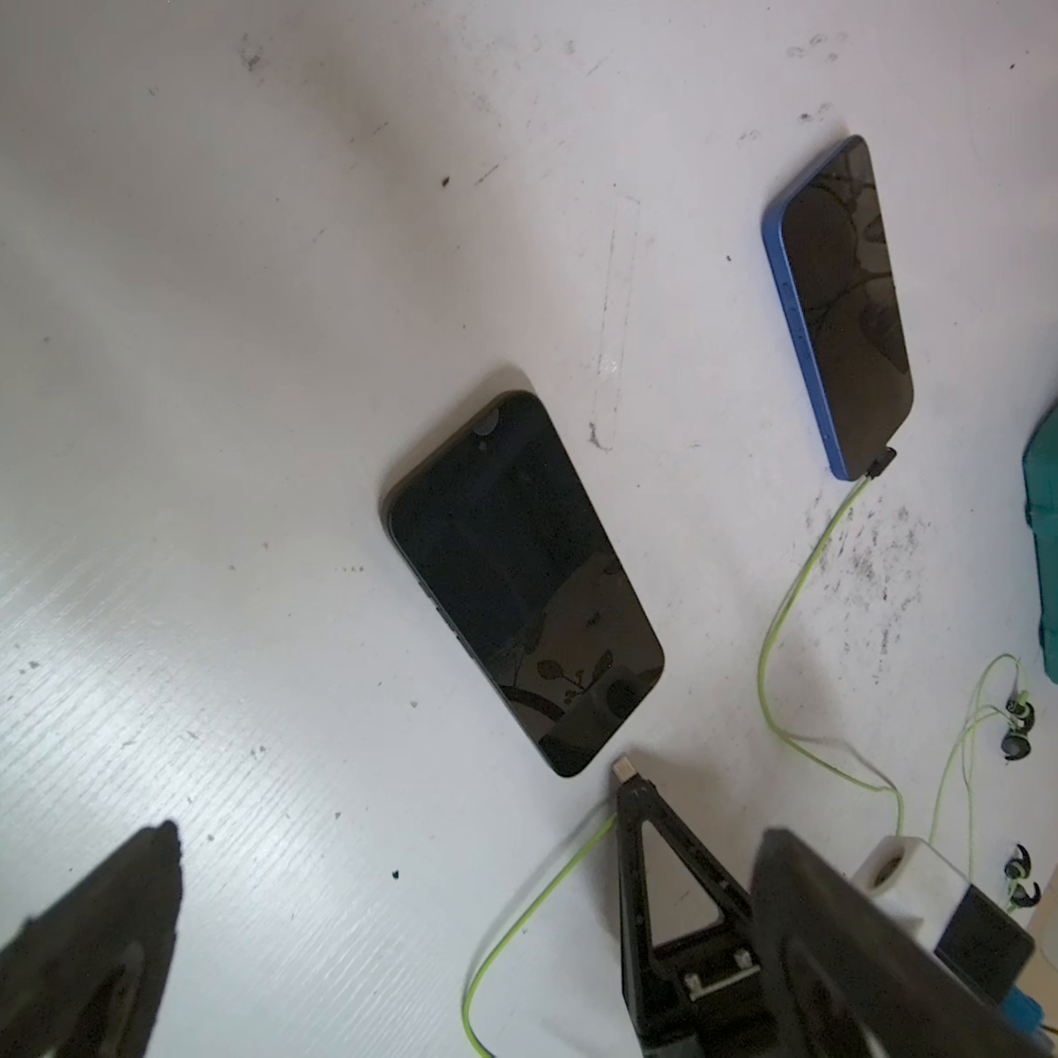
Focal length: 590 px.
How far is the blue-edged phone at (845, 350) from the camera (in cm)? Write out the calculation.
Real span ≈ 14.8 cm
Endpoints: (811, 167), (868, 468)
Apparent span = √((868 - 811)² + (468 - 167)²) = 306 px
Distance = focal length × real span / apparent span = 590 × 14.8 / 306 = 28.5 cm
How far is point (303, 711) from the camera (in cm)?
19.6
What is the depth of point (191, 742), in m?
0.180
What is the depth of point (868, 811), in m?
0.400
